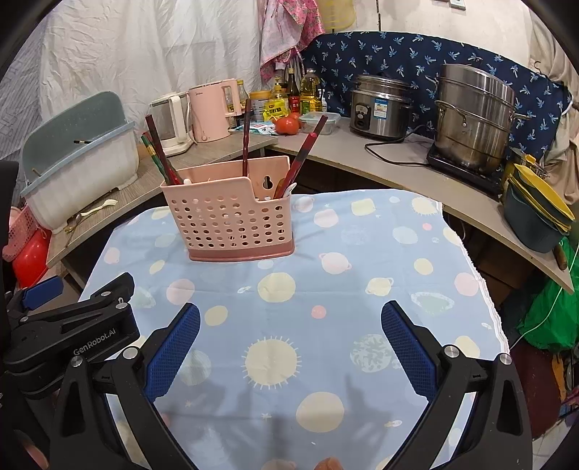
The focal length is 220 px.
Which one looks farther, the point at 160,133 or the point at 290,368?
the point at 160,133

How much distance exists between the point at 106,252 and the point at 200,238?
0.274 meters

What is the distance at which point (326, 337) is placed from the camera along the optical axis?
25.9 cm

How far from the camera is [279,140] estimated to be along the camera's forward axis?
76.6 centimetres

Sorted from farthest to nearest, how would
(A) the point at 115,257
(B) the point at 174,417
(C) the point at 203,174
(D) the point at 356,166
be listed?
(D) the point at 356,166
(A) the point at 115,257
(C) the point at 203,174
(B) the point at 174,417

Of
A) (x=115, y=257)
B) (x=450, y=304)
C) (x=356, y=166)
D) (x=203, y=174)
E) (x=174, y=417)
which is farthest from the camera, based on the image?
(x=356, y=166)

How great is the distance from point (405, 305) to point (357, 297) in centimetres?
7.1

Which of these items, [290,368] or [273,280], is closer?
[290,368]

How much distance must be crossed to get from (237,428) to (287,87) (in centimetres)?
123.2

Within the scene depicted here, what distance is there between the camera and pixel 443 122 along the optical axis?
497 millimetres

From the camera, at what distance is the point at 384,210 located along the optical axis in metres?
0.423

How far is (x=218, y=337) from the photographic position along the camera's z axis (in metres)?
0.265

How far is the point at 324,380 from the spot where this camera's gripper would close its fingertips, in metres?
0.154

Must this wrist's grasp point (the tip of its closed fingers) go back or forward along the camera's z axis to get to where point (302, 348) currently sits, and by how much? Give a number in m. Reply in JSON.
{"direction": "forward", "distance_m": 0.122}

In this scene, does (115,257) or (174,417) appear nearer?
(174,417)

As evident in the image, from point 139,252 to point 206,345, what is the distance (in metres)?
0.257

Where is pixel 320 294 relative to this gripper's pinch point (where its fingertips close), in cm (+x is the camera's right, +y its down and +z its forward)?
(3.9, 3.4, 17.7)

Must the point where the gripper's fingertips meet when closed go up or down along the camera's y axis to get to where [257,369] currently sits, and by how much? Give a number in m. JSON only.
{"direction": "down", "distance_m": 0.112}

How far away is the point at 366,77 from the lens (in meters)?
0.633

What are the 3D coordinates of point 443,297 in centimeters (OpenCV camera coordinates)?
(22.6, 8.0, 27.1)

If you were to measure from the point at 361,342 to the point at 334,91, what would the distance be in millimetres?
1287

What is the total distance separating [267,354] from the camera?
247 millimetres

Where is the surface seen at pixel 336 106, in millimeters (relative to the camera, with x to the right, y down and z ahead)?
(267, -802, 1126)

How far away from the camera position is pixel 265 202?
0.976 feet

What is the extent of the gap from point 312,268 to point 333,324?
0.323 ft

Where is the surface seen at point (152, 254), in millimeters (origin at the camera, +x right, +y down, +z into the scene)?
(-267, 21, 374)

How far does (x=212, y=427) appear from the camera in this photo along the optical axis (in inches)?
6.90
